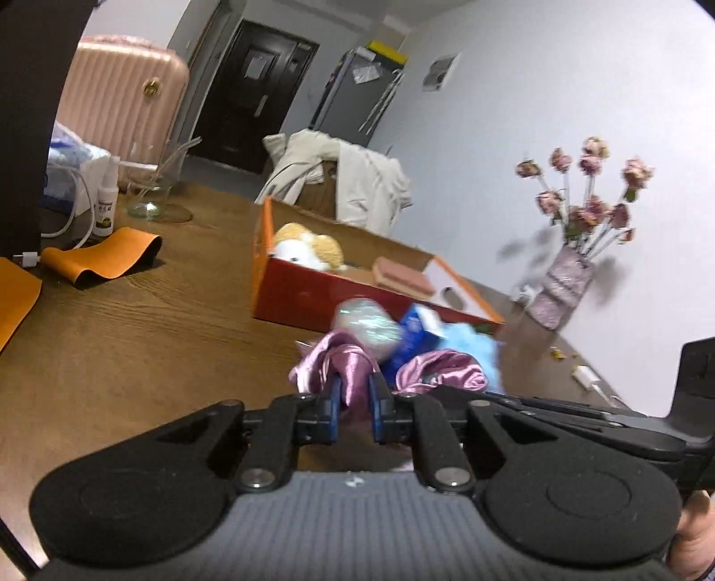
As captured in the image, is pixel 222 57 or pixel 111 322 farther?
pixel 222 57

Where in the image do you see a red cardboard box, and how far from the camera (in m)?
(295, 291), 0.321 m

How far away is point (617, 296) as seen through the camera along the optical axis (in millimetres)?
742

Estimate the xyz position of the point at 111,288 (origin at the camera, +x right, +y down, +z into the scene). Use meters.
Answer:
(-0.234, -0.010, 0.256)

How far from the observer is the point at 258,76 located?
366.7 cm

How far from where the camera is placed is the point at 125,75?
325mm

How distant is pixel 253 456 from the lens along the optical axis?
67 millimetres

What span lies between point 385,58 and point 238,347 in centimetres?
326.7

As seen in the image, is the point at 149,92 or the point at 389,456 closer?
the point at 389,456

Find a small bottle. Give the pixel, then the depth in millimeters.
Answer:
[105, 208], 298 millimeters

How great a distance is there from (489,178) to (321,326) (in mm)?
1335

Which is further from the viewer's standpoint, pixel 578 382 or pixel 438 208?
pixel 438 208

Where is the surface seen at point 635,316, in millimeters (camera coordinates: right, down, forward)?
(760, 51, 677)

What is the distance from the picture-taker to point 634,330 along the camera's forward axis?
2.199ft

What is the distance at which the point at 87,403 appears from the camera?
0.16 meters

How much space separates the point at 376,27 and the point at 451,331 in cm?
399.9

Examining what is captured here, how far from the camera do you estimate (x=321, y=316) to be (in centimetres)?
34.5

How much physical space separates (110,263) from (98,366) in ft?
0.46

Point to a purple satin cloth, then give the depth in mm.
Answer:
[349,362], 161 mm

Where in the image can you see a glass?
(157, 188)

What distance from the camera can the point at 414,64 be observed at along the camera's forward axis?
2.46m
